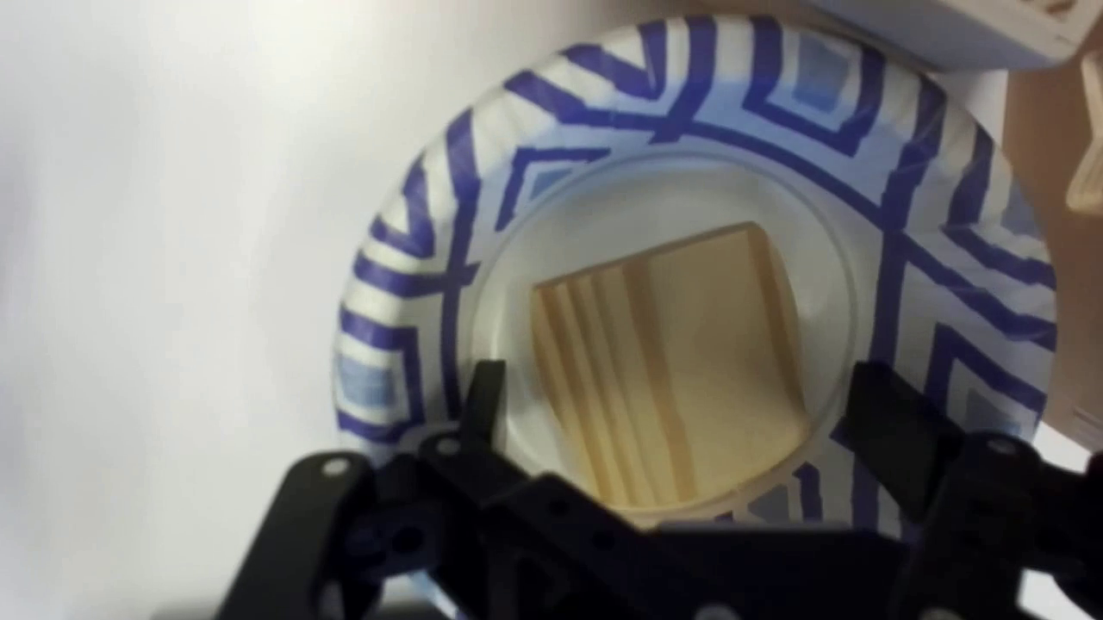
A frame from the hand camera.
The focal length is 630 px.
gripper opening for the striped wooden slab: 0.06 m
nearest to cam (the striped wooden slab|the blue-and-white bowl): the blue-and-white bowl
